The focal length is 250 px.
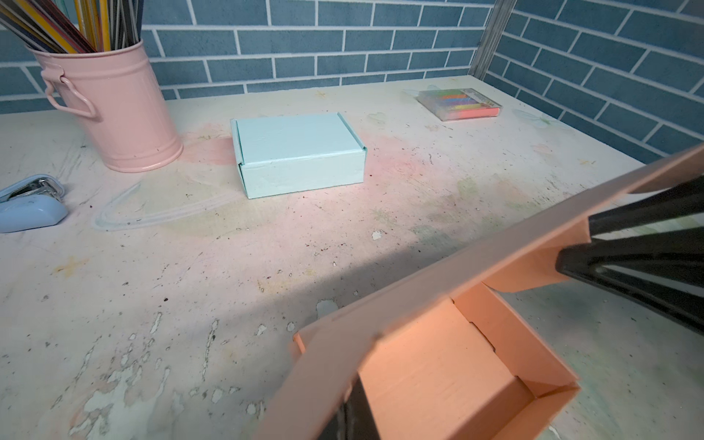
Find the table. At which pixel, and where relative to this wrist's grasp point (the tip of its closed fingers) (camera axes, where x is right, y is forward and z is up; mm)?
(267,267), offset (-72, 146, 26)

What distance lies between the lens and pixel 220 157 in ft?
1.136

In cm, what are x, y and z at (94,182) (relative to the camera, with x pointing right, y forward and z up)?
(-29.7, 29.6, 6.6)

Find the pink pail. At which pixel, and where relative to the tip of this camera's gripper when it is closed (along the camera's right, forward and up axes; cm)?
(125, 114), offset (-23.7, 17.7, 18.1)

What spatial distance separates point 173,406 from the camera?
6.52 inches

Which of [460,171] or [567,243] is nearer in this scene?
[567,243]

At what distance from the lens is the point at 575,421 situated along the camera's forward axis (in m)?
0.180

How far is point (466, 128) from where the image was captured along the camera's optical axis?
18.66 inches

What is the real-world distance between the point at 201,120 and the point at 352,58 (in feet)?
1.200

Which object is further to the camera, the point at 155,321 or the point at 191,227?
the point at 191,227

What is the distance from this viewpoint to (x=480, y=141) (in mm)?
444

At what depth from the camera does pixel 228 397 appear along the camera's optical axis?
17.1 centimetres

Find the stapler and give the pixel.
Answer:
(30, 217)

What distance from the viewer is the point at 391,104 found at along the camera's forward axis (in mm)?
515

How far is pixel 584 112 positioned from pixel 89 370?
2.921 feet

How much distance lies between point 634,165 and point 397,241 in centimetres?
50.0

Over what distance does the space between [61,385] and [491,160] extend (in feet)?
1.776

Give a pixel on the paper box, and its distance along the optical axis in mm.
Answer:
(438, 380), 186 mm

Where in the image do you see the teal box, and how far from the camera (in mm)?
[297,145], 301 mm

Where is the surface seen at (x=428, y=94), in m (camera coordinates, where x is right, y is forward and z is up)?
(0.183, 0.524, 0.290)

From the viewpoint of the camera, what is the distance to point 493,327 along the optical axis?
199 mm

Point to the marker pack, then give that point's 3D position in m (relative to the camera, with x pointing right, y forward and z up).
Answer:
(461, 105), at (0.243, 0.503, 0.258)
